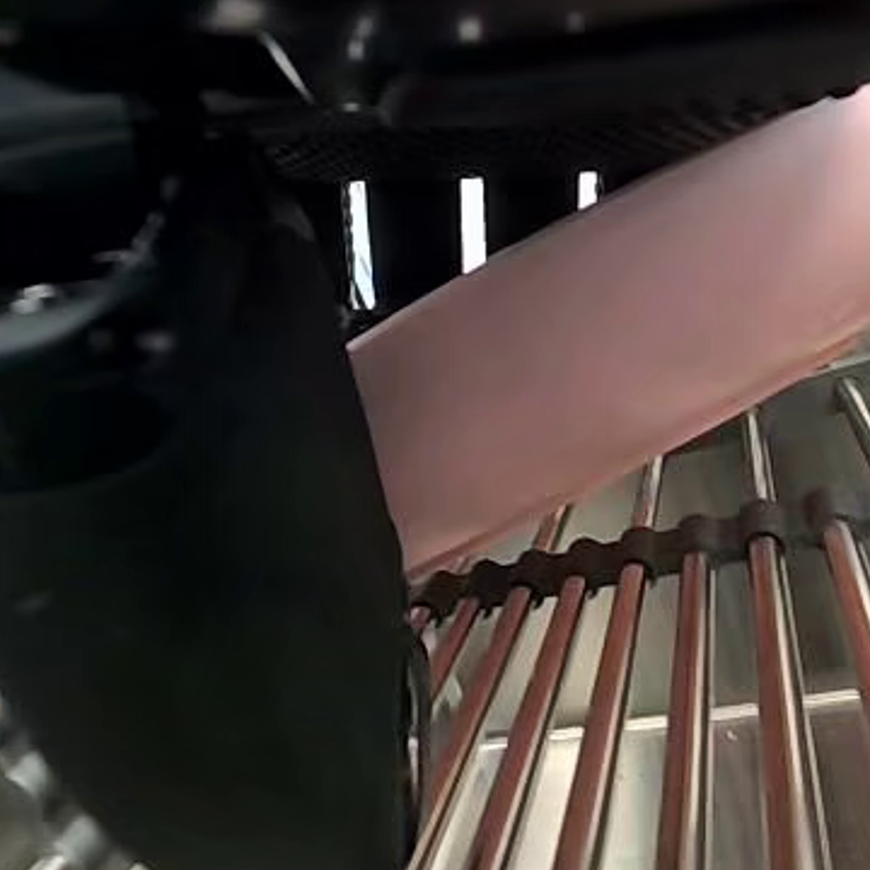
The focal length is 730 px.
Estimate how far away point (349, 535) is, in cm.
6.8
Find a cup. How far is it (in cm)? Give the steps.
Position in the image: (711, 296)
Opposite edges: (631, 190), (745, 408)
Span in pixels = sqrt((745 - 631)^2 + (408 - 190)^2) = 246 px
Actual span: about 3.1 cm
Depth = focal length * actual span / span in pixels = 730 * 3.1 / 246 = 9.2 cm
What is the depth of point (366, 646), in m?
0.07
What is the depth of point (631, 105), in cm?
6.5
